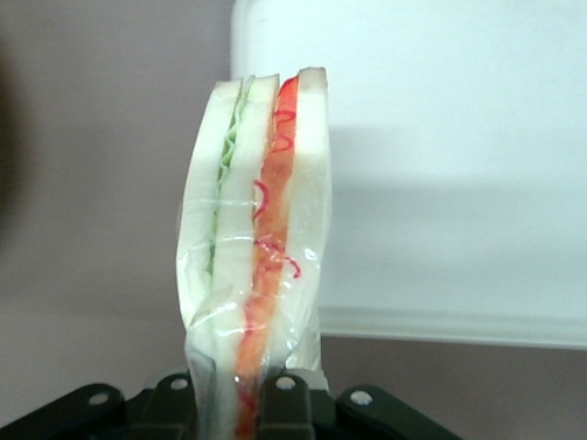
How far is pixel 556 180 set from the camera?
0.33 m

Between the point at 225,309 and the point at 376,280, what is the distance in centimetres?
24.7

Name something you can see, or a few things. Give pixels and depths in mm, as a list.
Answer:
- sandwich [253, 257]: 130 mm

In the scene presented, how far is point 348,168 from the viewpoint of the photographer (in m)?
0.33

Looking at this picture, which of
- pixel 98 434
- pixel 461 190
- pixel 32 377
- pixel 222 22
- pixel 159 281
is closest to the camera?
pixel 98 434

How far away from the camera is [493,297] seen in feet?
1.17

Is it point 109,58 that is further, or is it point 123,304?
point 123,304

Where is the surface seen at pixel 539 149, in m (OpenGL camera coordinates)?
(0.176, 0.050, -0.326)

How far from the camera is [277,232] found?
0.438 feet

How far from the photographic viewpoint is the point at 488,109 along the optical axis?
0.32m

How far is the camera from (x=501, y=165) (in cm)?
32.9

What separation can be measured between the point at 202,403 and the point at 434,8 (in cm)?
29.0

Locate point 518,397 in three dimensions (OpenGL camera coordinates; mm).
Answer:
(184, -145, -380)

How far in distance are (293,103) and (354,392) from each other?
9.8 centimetres

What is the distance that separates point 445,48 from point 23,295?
381 mm

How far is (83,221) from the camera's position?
0.35m

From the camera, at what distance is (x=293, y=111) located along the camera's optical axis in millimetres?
158

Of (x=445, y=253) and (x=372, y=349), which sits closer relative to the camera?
(x=445, y=253)
